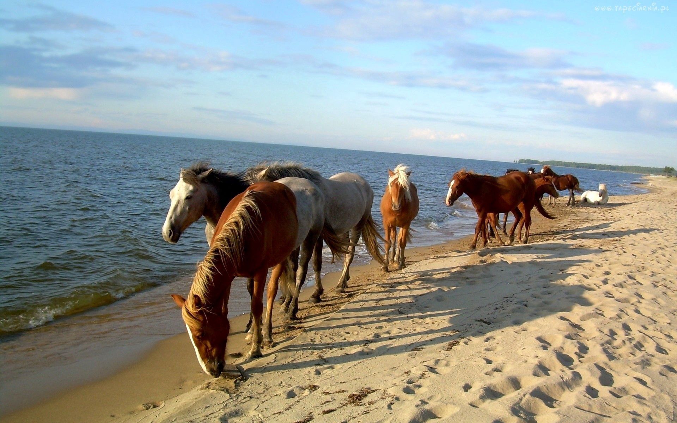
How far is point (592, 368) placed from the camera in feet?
11.7

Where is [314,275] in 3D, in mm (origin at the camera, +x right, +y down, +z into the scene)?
(-502, 1322, 8609)

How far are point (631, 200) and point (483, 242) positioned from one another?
22.4 meters

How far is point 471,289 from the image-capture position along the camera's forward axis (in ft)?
21.2

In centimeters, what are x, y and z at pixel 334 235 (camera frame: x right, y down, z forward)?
(-7, 36, 616)

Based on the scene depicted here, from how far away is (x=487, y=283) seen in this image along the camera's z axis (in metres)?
6.72

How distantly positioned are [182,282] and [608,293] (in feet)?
23.3

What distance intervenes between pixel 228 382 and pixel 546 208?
21.3 m

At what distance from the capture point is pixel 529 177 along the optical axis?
36.8ft

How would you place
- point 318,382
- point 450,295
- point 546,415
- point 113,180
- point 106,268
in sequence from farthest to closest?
point 113,180, point 106,268, point 450,295, point 318,382, point 546,415

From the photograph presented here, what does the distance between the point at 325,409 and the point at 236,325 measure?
291 cm

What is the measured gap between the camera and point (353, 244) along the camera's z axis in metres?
7.48

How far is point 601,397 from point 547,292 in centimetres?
297

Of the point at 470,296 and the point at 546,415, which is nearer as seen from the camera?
the point at 546,415

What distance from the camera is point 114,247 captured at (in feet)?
32.1

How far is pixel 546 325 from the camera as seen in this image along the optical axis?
462cm

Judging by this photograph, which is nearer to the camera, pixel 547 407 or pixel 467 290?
pixel 547 407

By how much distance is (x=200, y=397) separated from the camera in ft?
11.4

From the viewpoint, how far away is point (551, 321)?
4.70 metres

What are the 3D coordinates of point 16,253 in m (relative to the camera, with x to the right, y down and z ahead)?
(-6.76, 0.88, 8.70)

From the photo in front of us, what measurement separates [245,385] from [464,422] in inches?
75.0

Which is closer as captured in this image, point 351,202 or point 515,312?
point 515,312

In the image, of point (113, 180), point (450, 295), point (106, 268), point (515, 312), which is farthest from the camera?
point (113, 180)
